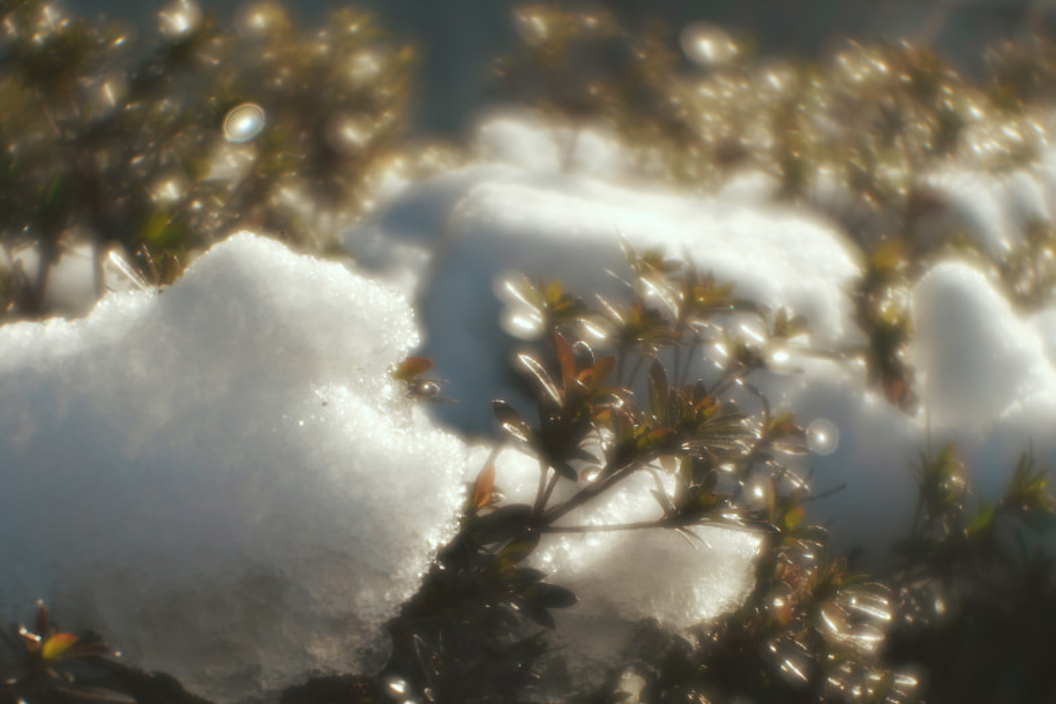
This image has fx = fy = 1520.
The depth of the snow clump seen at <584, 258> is 0.683 m.
